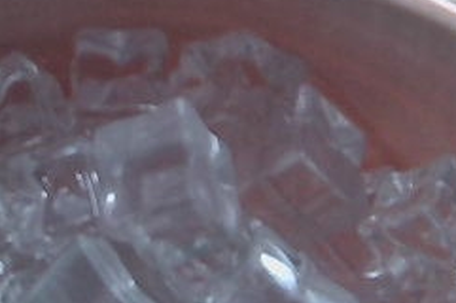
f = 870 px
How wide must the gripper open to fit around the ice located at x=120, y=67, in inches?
0.7 in
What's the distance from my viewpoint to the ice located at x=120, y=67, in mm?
168 mm
